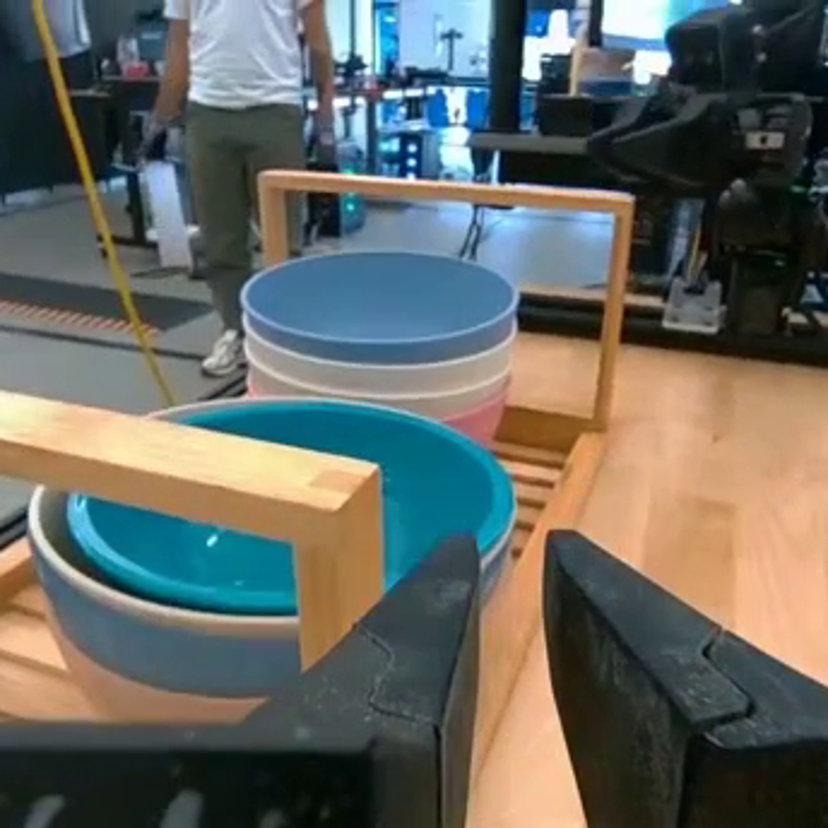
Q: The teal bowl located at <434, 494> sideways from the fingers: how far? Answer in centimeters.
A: left 1.5
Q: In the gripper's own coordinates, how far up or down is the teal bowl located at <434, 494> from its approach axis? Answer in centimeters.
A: down 6.9
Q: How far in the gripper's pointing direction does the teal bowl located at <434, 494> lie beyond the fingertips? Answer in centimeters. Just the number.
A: 18.5
